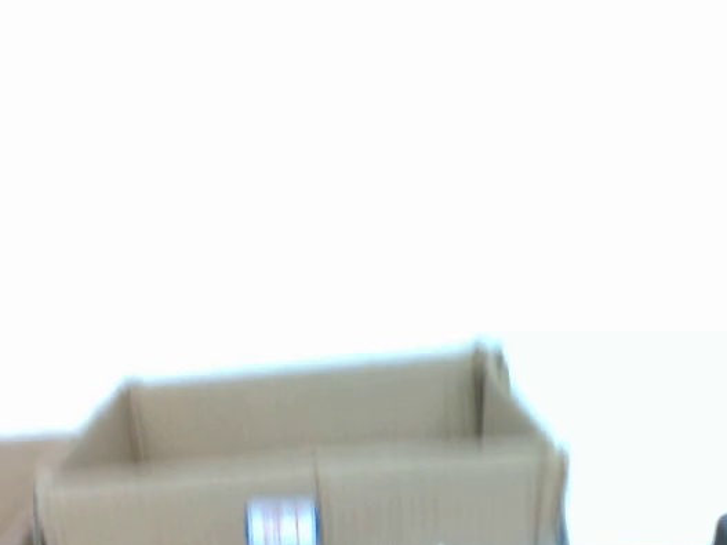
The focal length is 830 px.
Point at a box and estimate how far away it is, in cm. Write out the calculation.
Location: (391, 489)
Edges: (37, 513), (564, 475)
Size in pixels = √((564 − 37)² + (513 − 475)²) = 528 px
Physical size ≈ 28.0 cm
Distance from the camera = focal length × physical size ÷ size in pixels = 830 × 28.0 ÷ 528 = 44.0 cm
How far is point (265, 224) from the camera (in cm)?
60.2
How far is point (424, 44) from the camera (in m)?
0.576
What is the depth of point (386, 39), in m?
0.572
